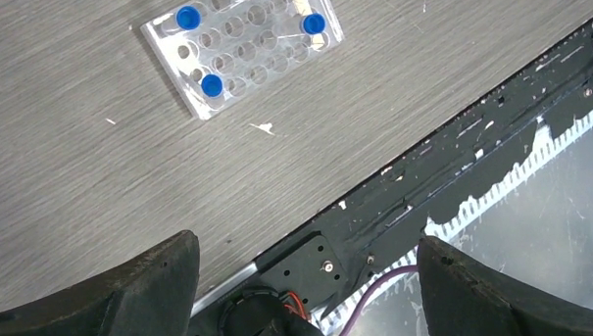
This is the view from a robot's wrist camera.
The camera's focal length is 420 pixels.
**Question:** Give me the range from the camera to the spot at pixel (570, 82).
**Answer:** The camera is 50.2 cm from the spot at pixel (570, 82).

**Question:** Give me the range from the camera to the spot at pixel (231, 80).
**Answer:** The camera is 32.5 cm from the spot at pixel (231, 80).

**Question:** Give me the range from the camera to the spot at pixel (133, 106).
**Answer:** The camera is 32.6 cm from the spot at pixel (133, 106).

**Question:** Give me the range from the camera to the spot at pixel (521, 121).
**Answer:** The camera is 48.5 cm from the spot at pixel (521, 121).

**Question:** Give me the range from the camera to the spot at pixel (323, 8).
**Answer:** The camera is 32.9 cm from the spot at pixel (323, 8).

